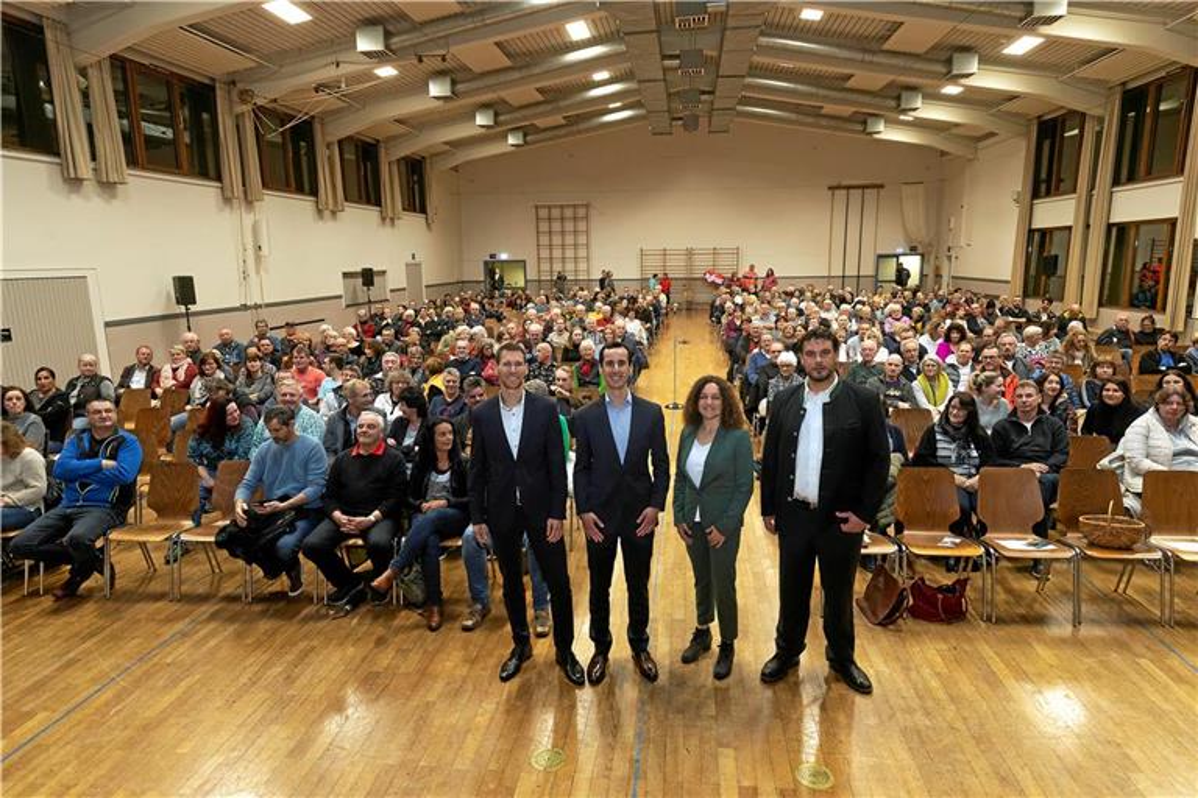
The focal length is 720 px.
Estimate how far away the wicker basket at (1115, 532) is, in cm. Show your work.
Edge pixels: (1078, 529), (1145, 533)
Physical span ≈ 35.7 cm
Span in pixels = sqrt((1145 - 1078)^2 + (533 - 529)^2) = 67 px
Distance = focal length * physical span / span in pixels = 720 * 35.7 / 67 = 383.6 cm
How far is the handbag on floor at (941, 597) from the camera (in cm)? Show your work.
Edge pixels: (907, 607), (968, 607)
Physical span ≈ 33.0 cm
Span in pixels = 968 - 907 = 61 px
Distance = focal length * physical span / span in pixels = 720 * 33.0 / 61 = 389.5 cm
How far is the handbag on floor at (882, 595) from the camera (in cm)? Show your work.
Edge pixels: (900, 575), (871, 624)
Physical span ≈ 30.3 cm
Span in pixels = sqrt((900 - 871)^2 + (624 - 575)^2) = 57 px
Distance = focal length * physical span / span in pixels = 720 * 30.3 / 57 = 382.7 cm
